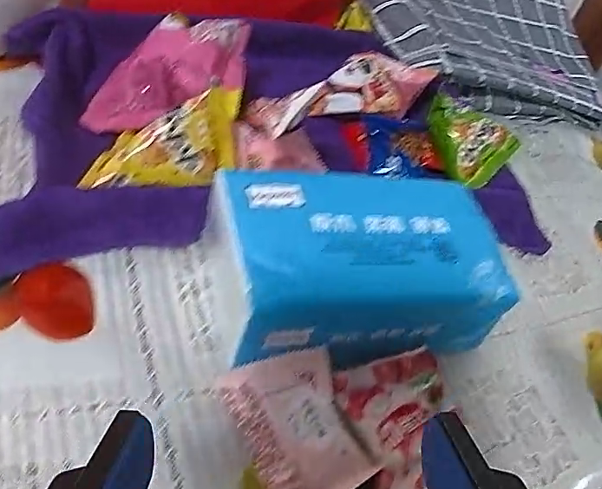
| pixel <145, 434> camera depth (centimeters) | 11 |
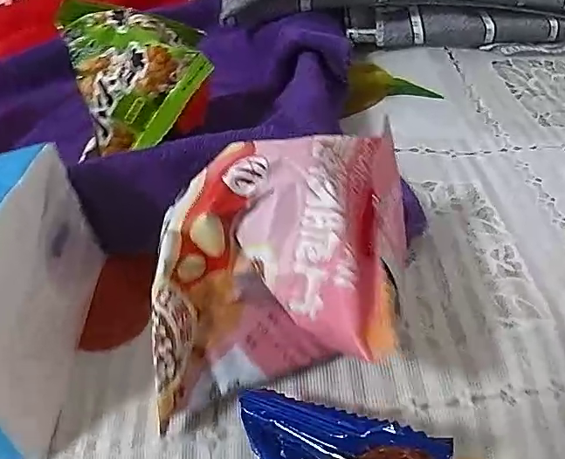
| pixel <42, 74> camera depth (centimeters) | 36 |
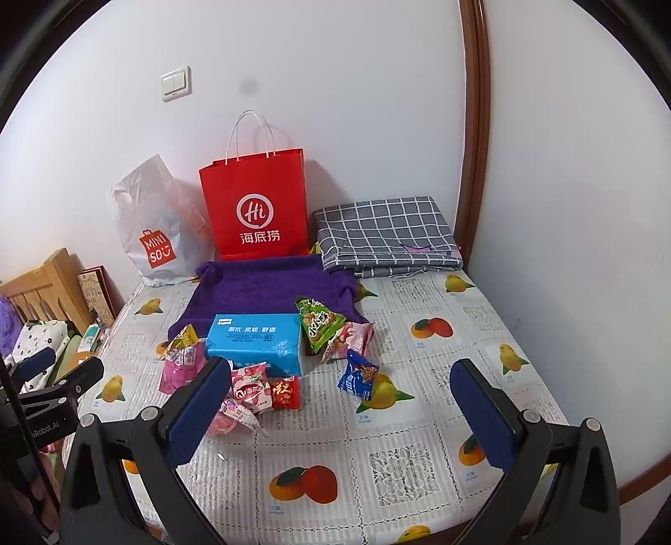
| pixel <417, 203> camera depth (centimeters) | 67 |
